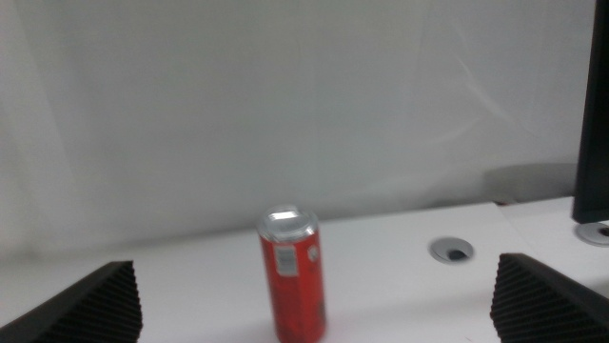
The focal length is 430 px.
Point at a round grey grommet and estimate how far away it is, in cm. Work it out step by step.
Position in the image: (451, 251)
Edge pixels: (429, 250), (473, 250)
Apparent span = 473 - 429 = 44 px
True span ≈ 5.3 cm
Distance from the camera = focal length * true span / apparent span = 430 * 5.3 / 44 = 51.8 cm
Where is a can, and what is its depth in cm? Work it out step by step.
Position in the image: (288, 228)
Edge pixels: (267, 277), (320, 271)
Apparent span = sqrt((320 - 267)^2 + (277 - 271)^2) = 53 px
True span ≈ 4.8 cm
Distance from the camera = focal length * true span / apparent span = 430 * 4.8 / 53 = 38.9 cm
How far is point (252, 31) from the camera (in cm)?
52.9
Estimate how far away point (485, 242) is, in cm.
55.4
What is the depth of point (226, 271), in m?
0.558
